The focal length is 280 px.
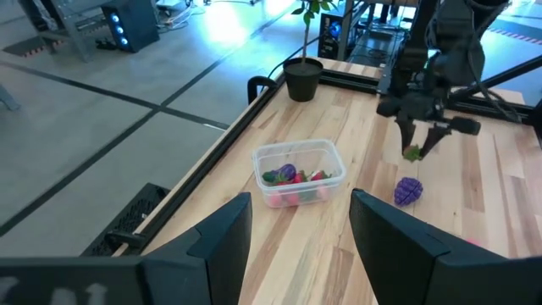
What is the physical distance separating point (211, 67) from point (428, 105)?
9.008ft

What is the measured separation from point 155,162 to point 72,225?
584 mm

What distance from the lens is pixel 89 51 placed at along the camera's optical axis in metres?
3.304

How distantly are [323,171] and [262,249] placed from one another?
21.3 cm

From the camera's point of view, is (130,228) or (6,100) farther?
(6,100)

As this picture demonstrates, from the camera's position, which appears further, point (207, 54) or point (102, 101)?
point (207, 54)

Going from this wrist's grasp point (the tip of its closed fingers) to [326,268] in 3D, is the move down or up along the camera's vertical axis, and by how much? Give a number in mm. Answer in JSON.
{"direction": "down", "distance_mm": 179}

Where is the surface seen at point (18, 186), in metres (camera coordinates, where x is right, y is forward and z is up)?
(-1.616, 1.716, -0.200)

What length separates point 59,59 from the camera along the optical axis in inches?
123.74

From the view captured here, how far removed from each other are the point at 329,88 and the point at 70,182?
1.735 metres

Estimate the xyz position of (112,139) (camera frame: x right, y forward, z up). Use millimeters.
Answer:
(-1219, 2056, 120)

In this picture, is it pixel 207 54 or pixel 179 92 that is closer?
pixel 179 92

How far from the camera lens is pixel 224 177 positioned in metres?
0.637

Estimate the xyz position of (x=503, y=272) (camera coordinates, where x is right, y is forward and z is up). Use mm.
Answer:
(35, 41, -18)

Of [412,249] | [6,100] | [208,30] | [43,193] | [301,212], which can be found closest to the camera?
[412,249]

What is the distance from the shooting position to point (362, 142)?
0.721 meters

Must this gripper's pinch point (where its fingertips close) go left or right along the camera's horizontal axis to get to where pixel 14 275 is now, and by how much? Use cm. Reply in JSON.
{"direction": "left", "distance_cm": 4.4}

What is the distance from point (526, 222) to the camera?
538 millimetres

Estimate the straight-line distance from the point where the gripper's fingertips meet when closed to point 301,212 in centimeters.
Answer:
46.9

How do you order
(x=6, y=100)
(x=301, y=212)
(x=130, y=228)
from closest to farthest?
(x=301, y=212) < (x=130, y=228) < (x=6, y=100)

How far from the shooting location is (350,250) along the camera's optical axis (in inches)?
19.83

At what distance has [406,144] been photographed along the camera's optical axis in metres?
0.588

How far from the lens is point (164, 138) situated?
205.2cm

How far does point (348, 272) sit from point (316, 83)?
556mm

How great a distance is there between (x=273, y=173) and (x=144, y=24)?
352.1 centimetres

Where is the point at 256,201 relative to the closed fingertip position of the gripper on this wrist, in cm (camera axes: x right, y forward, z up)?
(-4.8, 47.8, -7.9)

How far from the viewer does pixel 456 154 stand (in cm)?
68.2
